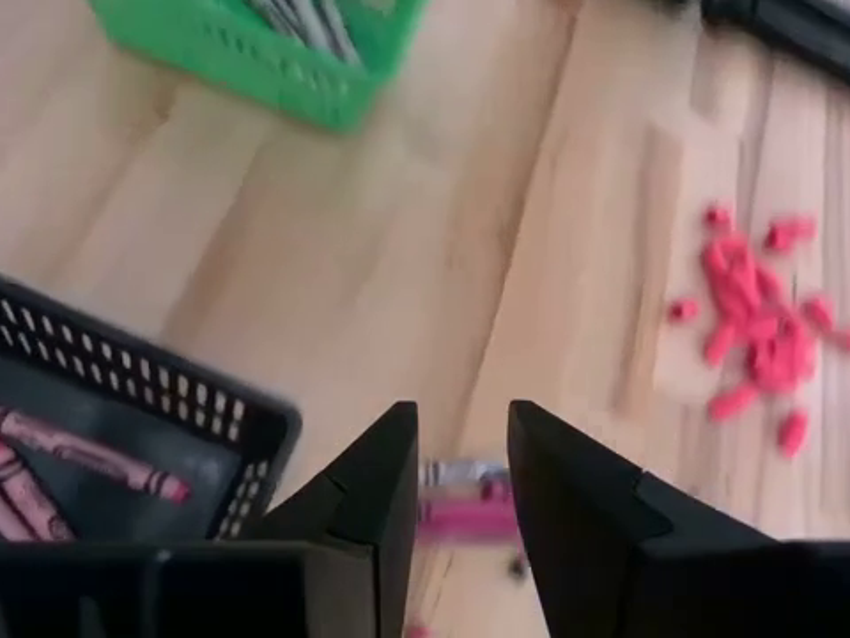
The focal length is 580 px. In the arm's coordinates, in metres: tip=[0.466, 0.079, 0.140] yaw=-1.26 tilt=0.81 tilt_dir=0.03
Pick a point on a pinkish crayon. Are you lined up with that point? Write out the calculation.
Pinkish crayon: at (468, 516)
Going straight down, the gripper lands at: (341, 501)
Offset right in the image ≈ 0.054 m
Offset up in the image ≈ -0.006 m
Image right, in the arm's axes = (cos(yaw), sin(yaw)) = (cos(-1.26), sin(-1.26)) = (0.306, -0.952)
Image up, in the arm's axes = (-sin(yaw), cos(yaw)) = (0.952, 0.306)
Move = offset right × image right + offset up × image up = 0.054 × (0.306, -0.952) + (-0.006) × (0.952, 0.306) = (0.011, -0.053) m
New position = tip + move = (0.466, 0.079) + (0.011, -0.053) = (0.477, 0.026) m
Distance to move = √(0.011² + (-0.053)²) = 0.054 m
Lined up (within 0.02 m)? 0.054 ≥ 0.02, so no
